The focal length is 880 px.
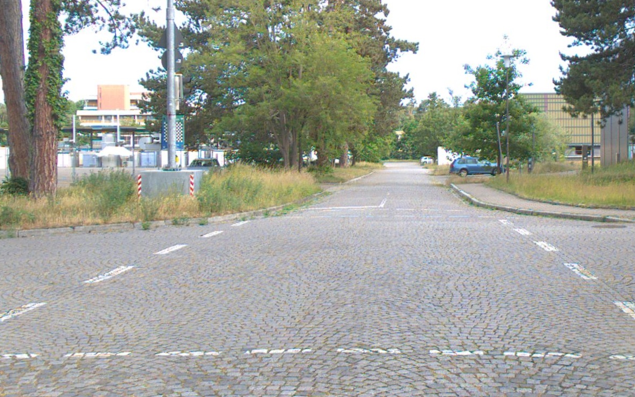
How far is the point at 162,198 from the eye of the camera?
2208 centimetres

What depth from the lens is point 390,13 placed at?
63.7m

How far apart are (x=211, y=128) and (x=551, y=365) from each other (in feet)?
183

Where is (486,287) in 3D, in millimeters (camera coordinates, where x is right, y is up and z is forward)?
(1869, -933, 9606)

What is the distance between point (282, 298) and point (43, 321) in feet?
7.61

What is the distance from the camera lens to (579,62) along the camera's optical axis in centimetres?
3638

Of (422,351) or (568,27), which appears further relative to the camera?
(568,27)

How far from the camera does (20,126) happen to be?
2405 cm

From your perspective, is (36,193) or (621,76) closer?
(36,193)

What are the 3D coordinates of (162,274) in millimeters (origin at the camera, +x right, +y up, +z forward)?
(-1972, -924, 11511)

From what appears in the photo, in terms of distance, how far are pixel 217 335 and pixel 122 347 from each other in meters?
0.81

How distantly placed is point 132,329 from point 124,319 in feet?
2.04

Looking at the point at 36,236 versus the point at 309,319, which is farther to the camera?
the point at 36,236

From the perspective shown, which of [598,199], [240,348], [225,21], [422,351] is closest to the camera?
[422,351]

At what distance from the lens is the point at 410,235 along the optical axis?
627 inches

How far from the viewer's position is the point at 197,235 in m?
17.2

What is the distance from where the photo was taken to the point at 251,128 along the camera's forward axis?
189ft

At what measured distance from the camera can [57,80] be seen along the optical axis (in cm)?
2305

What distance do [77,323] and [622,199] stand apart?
19144 millimetres

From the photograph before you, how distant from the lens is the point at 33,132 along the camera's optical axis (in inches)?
923

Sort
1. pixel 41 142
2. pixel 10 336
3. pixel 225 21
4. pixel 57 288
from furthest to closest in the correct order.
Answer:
pixel 225 21
pixel 41 142
pixel 57 288
pixel 10 336

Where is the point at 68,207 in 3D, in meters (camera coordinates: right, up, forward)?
(-5.69, -0.19, 20.75)

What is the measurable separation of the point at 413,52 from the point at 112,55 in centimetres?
3813
